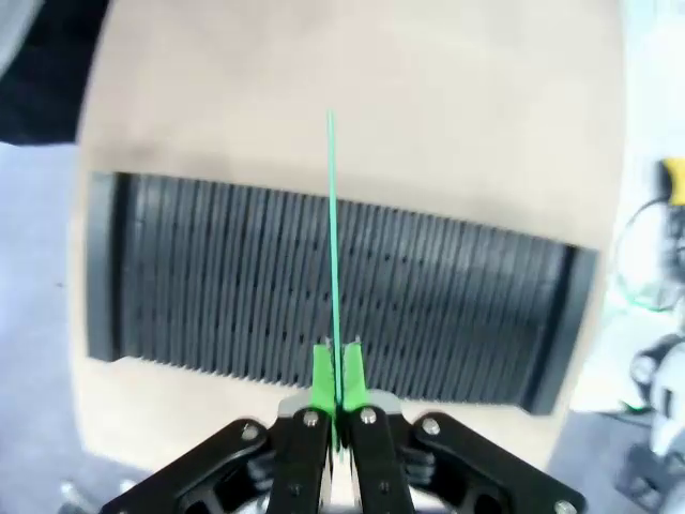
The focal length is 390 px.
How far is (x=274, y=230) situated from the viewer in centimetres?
32.9

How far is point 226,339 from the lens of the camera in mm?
342

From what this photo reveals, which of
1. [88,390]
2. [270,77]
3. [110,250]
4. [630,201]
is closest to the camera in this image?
[110,250]

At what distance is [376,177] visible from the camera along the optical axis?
1.140 ft

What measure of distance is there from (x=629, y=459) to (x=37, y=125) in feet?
8.598

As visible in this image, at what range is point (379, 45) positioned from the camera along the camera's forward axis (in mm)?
327

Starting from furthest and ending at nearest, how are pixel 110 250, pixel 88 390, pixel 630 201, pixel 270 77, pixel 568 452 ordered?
pixel 568 452, pixel 630 201, pixel 88 390, pixel 270 77, pixel 110 250

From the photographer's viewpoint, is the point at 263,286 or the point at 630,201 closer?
the point at 263,286

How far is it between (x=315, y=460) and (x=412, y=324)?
0.878 feet

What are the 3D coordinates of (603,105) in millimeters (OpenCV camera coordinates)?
(300, -181, 347)

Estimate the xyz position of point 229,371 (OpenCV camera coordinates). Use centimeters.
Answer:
(-10.7, 10.3, 34.9)

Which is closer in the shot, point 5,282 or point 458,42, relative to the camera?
point 458,42

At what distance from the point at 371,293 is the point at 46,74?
0.480 m

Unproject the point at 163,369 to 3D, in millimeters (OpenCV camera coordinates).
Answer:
(-185, 111, 363)

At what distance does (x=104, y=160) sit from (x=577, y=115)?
50.0 cm

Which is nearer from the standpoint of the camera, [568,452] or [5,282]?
[5,282]

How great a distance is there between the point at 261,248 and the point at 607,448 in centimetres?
205.8

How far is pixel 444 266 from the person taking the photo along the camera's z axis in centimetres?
34.1

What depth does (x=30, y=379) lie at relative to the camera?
1270 mm

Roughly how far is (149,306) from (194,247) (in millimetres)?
74

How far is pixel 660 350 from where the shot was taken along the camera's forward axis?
42.1 centimetres

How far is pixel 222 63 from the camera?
32.2cm

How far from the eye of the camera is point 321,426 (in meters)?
0.102
